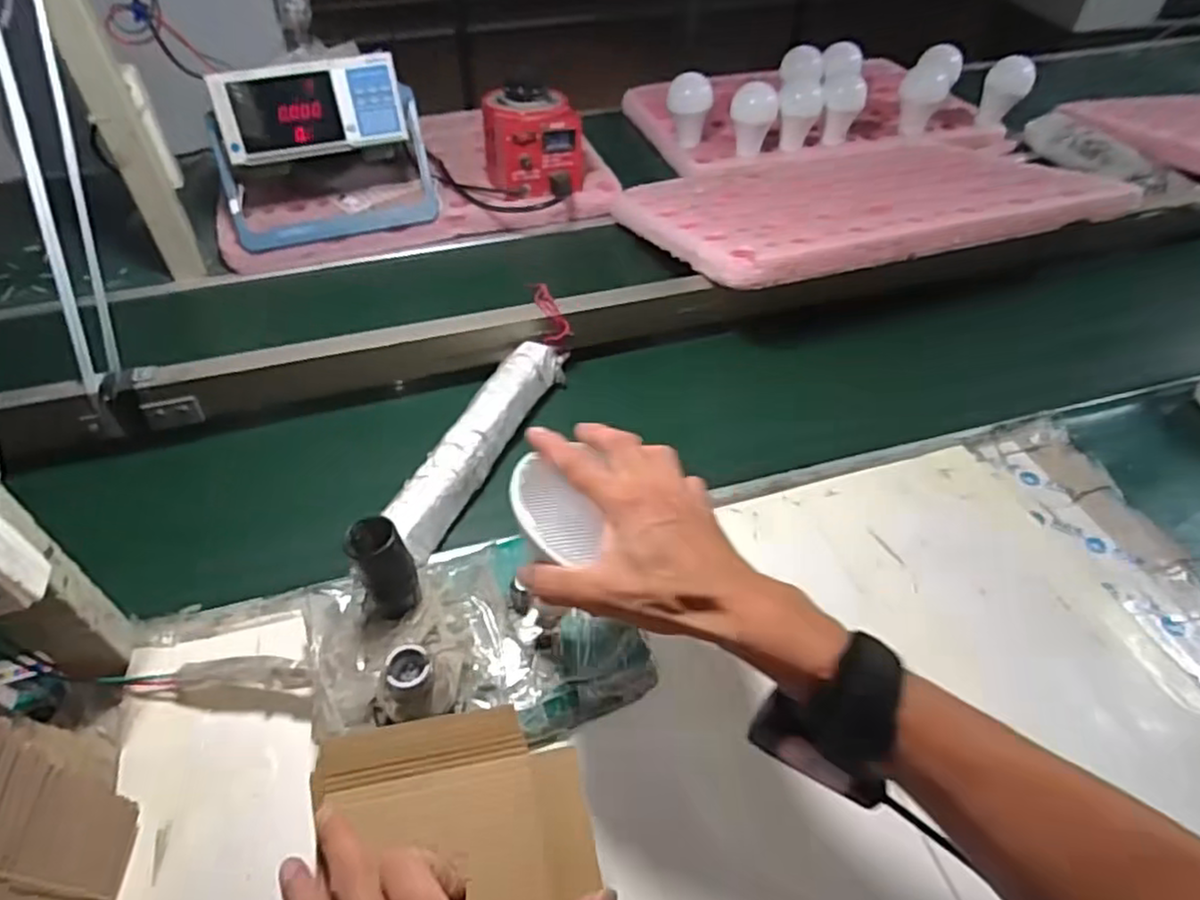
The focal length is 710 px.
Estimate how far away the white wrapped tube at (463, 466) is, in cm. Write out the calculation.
Edges: (552, 345), (402, 540)
True size ≈ 23.2 cm
Apparent size = √((552 - 402)² + (540 - 345)²) = 246 px
Distance from the camera = focal length · true size / apparent size = 710 · 23.2 / 246 = 67.0 cm
